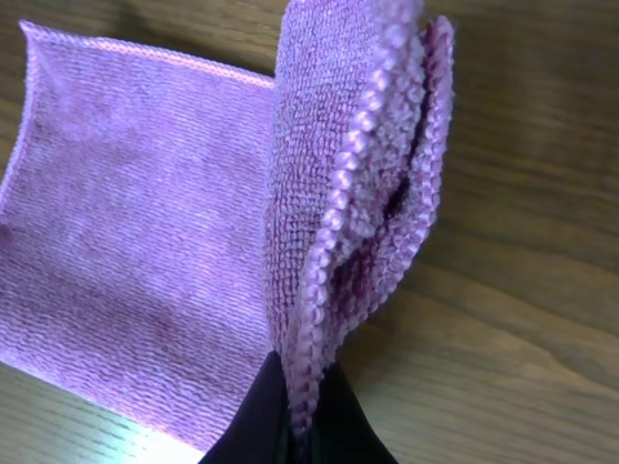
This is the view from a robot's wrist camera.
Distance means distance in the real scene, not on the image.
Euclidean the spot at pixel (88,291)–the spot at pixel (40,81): 10 cm.
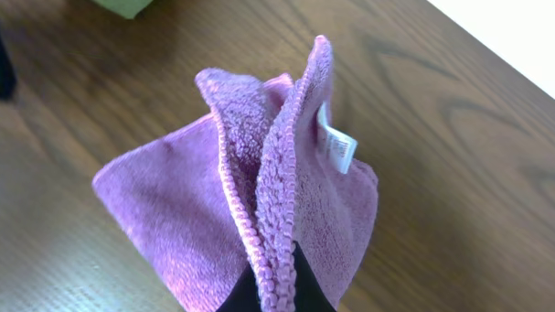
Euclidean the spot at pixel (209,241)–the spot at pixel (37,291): 10 cm.
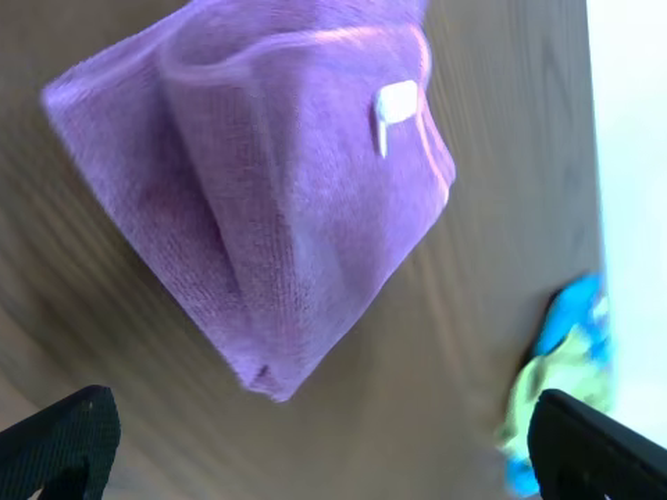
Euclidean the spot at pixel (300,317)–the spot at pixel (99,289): 8 cm.
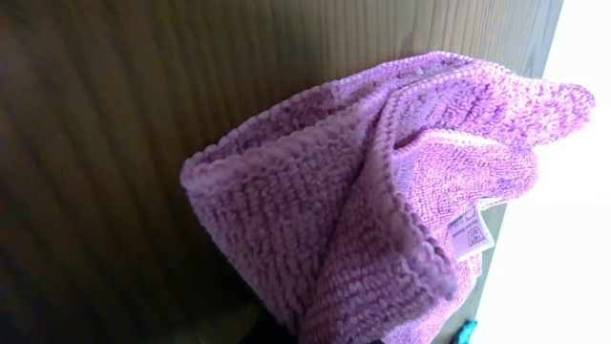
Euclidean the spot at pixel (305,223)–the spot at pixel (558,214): 50 cm.
